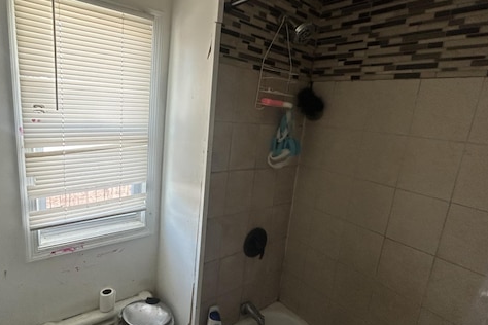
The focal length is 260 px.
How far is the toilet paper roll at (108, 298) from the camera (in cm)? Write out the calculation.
Endpoints: (107, 287), (107, 312)
Physical size ≈ 13.7 cm
Size in the image = 312 - 287 = 25 px
Distance from the camera = focal length · physical size / size in the image = 260 · 13.7 / 25 = 142.5 cm
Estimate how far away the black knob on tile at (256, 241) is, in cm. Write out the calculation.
Endpoints: (255, 227), (255, 258)
Physical size ≈ 17.0 cm
Size in the image = 258 - 227 = 31 px
Distance from the camera = focal length · physical size / size in the image = 260 · 17.0 / 31 = 142.6 cm
